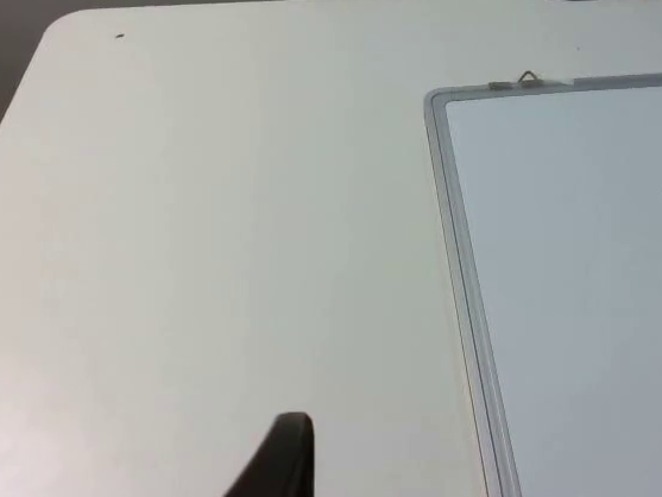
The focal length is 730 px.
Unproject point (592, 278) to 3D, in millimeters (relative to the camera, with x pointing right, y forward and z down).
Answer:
(173, 480, 20)

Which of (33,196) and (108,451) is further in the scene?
(33,196)

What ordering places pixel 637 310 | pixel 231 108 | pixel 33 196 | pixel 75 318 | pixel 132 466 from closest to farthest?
pixel 132 466
pixel 637 310
pixel 75 318
pixel 33 196
pixel 231 108

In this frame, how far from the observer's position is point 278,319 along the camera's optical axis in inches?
18.91

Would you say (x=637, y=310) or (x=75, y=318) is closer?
(x=637, y=310)

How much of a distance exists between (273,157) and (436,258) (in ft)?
0.551

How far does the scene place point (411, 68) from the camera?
66.5cm

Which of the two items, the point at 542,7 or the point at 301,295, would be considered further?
the point at 542,7

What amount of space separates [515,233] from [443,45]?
0.251 metres

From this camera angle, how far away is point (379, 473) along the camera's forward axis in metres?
0.404

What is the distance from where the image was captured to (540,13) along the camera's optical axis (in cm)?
71.4

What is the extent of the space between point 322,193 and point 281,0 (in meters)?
0.359

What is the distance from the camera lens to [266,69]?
67.8 cm

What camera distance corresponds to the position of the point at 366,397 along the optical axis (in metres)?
0.436

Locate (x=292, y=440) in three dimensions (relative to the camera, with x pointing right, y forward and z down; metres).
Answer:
(-0.005, 0.100, 0.026)

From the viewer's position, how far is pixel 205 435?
426mm

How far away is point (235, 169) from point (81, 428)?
238 millimetres

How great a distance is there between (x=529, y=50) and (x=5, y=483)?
54.6 centimetres

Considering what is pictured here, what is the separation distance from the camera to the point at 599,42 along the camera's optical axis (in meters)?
0.674

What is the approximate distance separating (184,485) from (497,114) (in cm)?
38.0

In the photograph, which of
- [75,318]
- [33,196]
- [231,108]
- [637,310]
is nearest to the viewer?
[637,310]

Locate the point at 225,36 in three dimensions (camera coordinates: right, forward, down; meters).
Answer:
(-0.103, 0.721, -0.208)

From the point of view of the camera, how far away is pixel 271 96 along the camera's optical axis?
649mm
